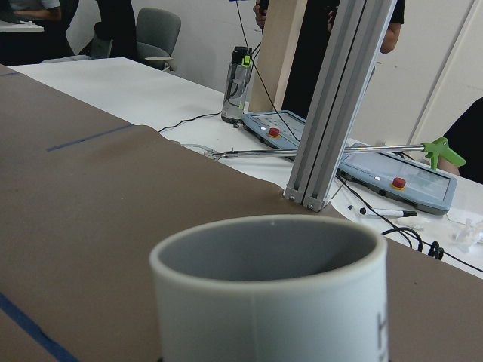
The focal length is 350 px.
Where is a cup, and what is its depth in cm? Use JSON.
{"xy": [267, 288], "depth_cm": 8.9}
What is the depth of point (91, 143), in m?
0.636
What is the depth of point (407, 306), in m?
0.418
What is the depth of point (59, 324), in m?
0.320
